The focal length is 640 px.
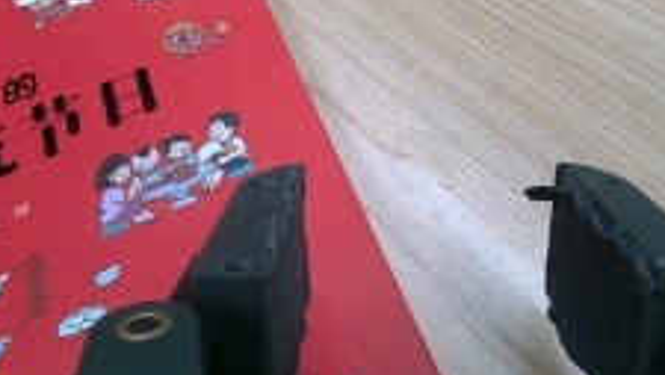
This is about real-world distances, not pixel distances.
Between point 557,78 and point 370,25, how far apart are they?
51 millimetres

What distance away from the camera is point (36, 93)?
0.543 feet

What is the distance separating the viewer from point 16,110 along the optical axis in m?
0.164

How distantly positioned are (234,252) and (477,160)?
0.084 meters

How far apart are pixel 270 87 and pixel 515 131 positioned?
0.192 ft

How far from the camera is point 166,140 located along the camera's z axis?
0.150 meters

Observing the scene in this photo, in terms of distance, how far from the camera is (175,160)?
0.481 feet

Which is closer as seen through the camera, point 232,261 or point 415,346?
point 232,261

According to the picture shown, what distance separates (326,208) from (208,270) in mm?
64

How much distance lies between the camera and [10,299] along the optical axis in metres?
0.136

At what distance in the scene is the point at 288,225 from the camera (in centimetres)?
8.3

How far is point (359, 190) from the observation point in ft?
0.482

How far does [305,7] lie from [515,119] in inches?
2.71

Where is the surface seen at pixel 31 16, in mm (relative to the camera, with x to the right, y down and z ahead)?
(-82, -47, 181)

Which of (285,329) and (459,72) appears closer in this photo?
(285,329)

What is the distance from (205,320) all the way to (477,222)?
8.0 centimetres

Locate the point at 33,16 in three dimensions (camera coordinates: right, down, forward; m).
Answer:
(-0.082, -0.047, 0.181)

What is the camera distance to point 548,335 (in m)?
0.123

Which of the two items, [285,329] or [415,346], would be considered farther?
[415,346]

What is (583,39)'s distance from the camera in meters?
0.156

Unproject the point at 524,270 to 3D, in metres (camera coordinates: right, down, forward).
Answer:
(0.040, 0.017, 0.130)

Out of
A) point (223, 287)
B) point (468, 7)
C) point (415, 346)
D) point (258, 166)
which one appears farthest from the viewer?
point (468, 7)

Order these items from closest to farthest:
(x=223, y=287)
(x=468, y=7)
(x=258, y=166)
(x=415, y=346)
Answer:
1. (x=223, y=287)
2. (x=415, y=346)
3. (x=258, y=166)
4. (x=468, y=7)
